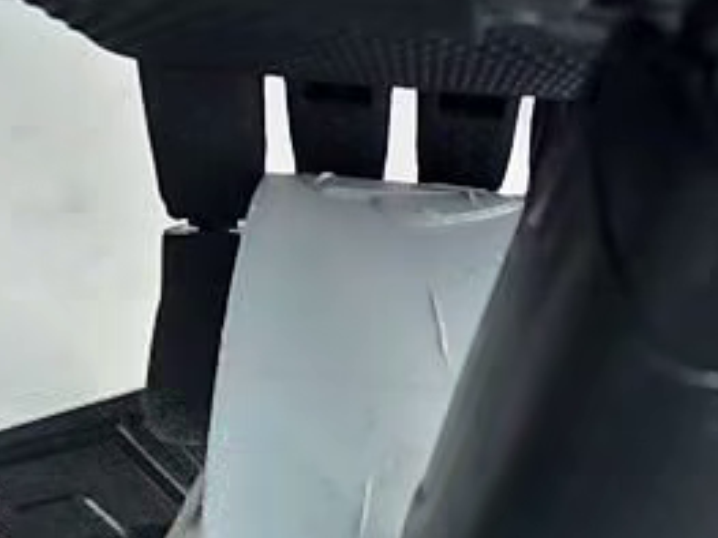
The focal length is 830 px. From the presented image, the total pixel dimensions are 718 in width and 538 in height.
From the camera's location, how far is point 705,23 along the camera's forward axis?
49mm

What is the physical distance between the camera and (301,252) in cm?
11.0

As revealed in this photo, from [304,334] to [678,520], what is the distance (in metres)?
0.063

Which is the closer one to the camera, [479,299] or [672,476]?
[672,476]

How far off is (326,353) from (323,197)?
0.023 meters

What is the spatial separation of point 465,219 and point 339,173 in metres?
0.030

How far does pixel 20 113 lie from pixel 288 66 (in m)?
0.325

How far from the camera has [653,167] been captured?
0.047m

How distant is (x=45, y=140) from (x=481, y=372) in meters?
0.363

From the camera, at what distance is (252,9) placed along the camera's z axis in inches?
2.66

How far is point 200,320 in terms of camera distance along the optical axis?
0.396 feet

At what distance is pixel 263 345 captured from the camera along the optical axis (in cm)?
10.5

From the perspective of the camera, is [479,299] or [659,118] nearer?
[659,118]

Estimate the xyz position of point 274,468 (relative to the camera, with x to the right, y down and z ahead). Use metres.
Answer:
(-0.010, 0.024, 0.103)

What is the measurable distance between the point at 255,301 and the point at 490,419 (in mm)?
54

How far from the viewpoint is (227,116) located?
0.379ft

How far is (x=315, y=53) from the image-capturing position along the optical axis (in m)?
0.082

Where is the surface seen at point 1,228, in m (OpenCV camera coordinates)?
(-0.169, -0.019, 0.432)

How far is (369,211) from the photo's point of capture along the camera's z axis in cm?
11.4

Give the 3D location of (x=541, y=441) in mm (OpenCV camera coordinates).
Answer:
(12, 11, 53)
